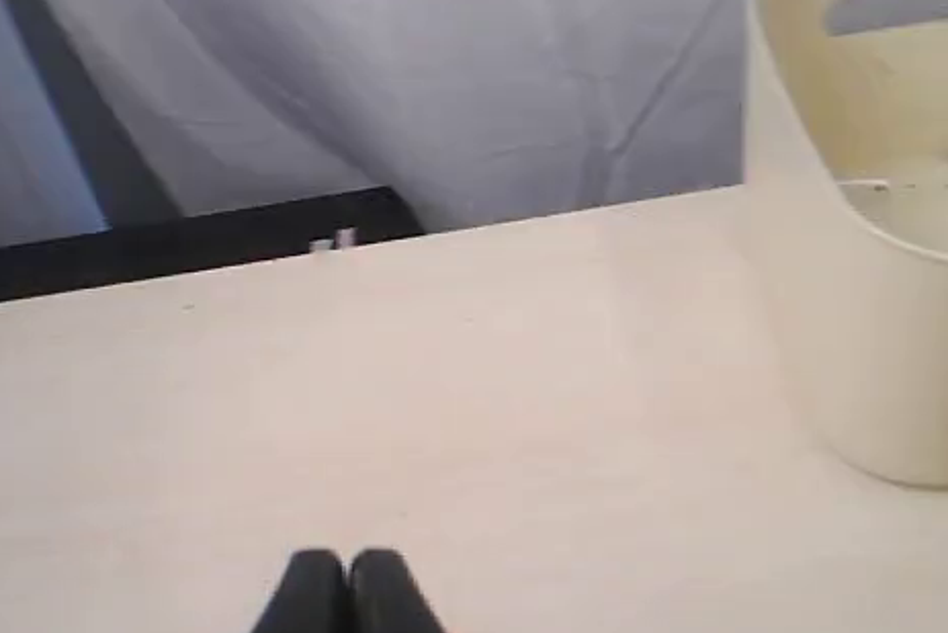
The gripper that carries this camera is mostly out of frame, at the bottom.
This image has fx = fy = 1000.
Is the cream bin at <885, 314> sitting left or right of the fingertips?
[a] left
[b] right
b
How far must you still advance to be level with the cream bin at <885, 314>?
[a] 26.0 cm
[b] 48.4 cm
a
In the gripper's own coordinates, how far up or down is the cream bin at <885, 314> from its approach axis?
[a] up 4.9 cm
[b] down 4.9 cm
b
